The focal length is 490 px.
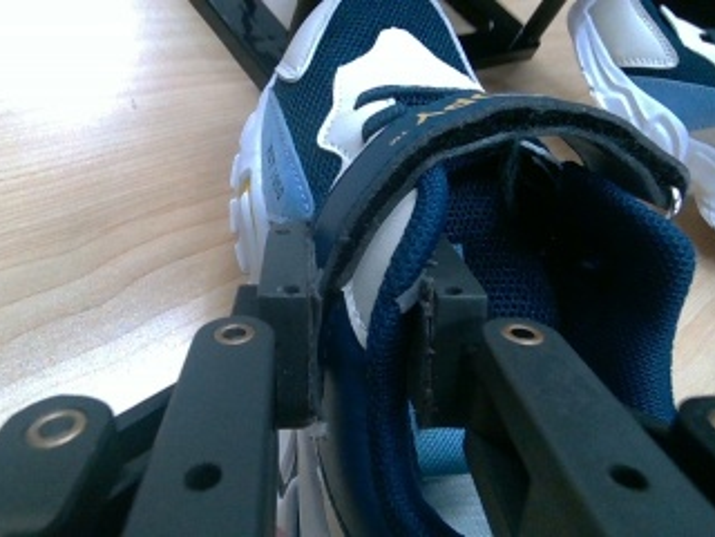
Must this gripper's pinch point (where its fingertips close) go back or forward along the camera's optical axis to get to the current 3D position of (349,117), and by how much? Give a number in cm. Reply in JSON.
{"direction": "forward", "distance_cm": 1.8}

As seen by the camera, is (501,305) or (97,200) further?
(97,200)

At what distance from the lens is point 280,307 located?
8.2 centimetres

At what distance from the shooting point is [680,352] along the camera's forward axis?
28.5 centimetres

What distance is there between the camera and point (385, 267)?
0.301 feet

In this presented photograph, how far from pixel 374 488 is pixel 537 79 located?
15.63 inches

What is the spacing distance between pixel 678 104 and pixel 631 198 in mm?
261

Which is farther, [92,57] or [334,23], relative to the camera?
[92,57]

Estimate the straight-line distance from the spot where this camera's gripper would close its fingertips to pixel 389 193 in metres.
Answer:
0.03

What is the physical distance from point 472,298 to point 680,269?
38 millimetres

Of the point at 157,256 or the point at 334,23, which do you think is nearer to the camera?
the point at 334,23

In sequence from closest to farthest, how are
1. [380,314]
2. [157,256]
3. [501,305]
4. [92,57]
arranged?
1. [380,314]
2. [501,305]
3. [157,256]
4. [92,57]

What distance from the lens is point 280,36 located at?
0.952 ft

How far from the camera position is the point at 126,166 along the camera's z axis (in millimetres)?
216

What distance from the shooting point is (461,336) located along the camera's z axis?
83 millimetres

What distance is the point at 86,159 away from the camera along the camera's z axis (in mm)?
210

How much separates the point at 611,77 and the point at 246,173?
248 mm

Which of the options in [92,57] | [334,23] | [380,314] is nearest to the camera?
[380,314]

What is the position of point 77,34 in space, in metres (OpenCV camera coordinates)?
(-0.152, -0.126, 0.249)

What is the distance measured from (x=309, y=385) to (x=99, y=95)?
220 mm

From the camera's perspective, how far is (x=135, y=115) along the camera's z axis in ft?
0.77

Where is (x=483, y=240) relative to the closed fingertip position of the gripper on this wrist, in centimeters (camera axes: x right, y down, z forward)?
(2.8, -0.9, 0.6)

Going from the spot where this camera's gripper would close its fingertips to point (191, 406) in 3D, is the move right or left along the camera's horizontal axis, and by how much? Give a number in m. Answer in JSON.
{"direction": "left", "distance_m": 0.022}

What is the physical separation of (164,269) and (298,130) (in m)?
0.09

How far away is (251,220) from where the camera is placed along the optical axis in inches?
6.12

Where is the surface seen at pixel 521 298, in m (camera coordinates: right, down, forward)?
(0.037, 0.007, 0.113)

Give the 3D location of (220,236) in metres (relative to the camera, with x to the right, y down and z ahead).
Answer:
(-0.062, -0.015, 0.215)
